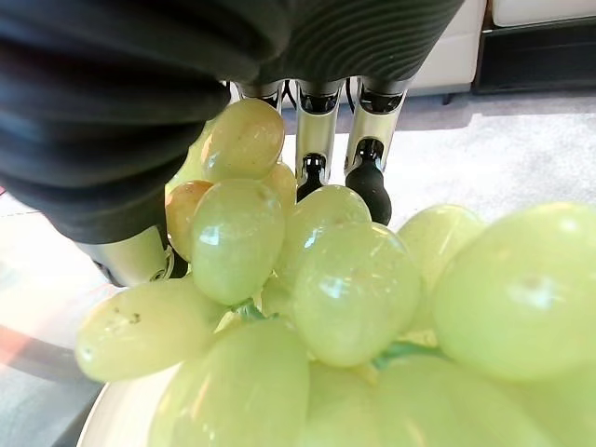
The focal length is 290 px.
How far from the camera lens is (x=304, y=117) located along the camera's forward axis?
0.132m

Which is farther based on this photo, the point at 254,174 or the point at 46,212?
the point at 254,174

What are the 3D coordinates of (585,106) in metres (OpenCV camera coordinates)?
(0.854, -0.375, 0.821)

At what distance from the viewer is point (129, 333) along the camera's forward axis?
0.209 ft

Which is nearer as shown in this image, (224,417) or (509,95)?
(224,417)

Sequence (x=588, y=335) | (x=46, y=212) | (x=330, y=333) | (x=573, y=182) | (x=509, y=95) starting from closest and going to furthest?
(x=46, y=212)
(x=330, y=333)
(x=588, y=335)
(x=573, y=182)
(x=509, y=95)

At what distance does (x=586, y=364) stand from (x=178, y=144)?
0.153 m

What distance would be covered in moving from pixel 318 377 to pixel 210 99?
0.069m

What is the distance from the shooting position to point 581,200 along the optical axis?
2.153 ft

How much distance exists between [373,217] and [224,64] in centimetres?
9.0

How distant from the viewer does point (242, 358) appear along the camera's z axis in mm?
72

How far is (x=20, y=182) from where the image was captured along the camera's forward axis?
4.3 cm

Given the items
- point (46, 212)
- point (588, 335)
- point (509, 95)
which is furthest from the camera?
point (509, 95)

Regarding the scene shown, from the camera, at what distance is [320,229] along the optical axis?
2.96 inches

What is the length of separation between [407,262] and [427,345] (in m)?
0.027

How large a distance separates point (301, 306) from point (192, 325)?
26mm

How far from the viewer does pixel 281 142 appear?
0.096 m

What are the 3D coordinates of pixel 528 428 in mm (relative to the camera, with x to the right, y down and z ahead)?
(84, 65, 100)

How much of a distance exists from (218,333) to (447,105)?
3.905 feet

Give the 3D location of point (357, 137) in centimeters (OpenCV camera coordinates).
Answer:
(3.5, -4.9, 14.3)

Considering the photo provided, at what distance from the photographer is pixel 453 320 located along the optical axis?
0.080 metres

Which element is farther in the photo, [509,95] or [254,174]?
[509,95]

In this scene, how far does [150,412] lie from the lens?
0.180 m
